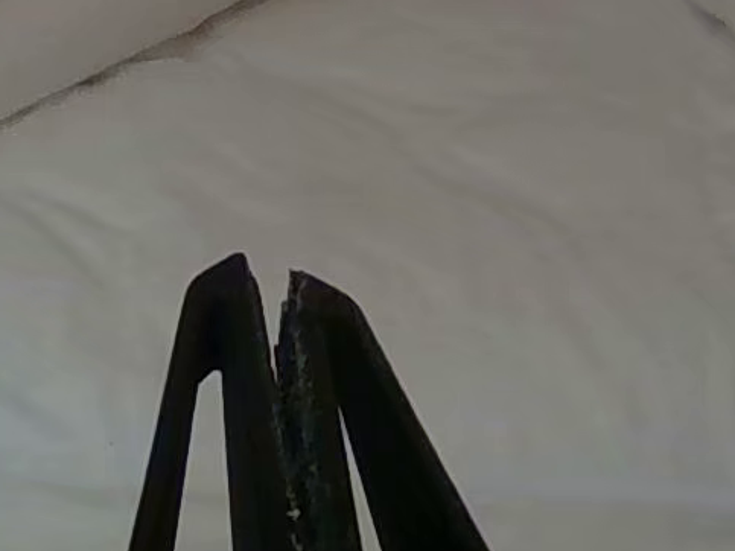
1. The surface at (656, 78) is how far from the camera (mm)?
619 millimetres
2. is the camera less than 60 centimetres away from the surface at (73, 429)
yes
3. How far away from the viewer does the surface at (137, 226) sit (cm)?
47.3 centimetres
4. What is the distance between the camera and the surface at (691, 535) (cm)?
42.5 centimetres
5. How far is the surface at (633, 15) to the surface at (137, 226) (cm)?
37.7 centimetres
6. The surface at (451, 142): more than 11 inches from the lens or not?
yes
